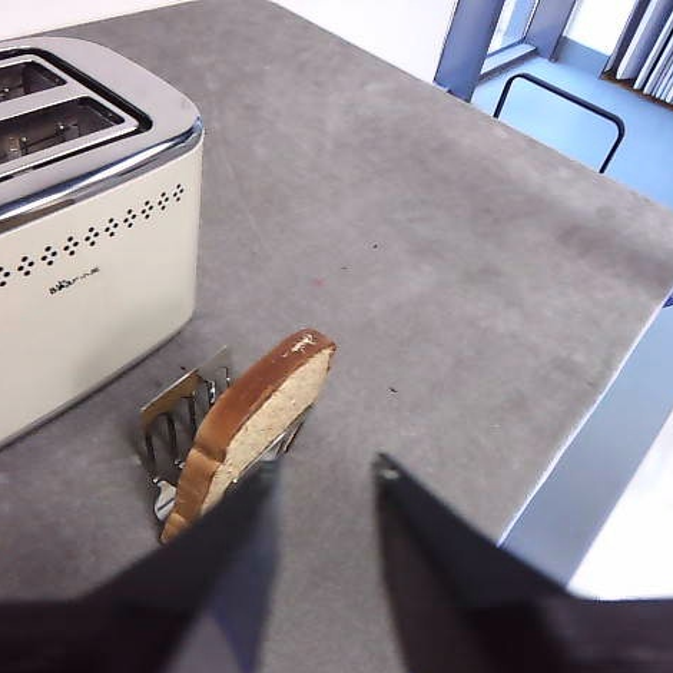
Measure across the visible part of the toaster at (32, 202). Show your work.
True size ≈ 25.1 cm
Edges: (32, 37), (32, 427)
Size in the image = 427 - 37 = 390 px
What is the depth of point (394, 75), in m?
0.942
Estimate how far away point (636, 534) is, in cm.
47.0
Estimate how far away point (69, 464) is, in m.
0.423
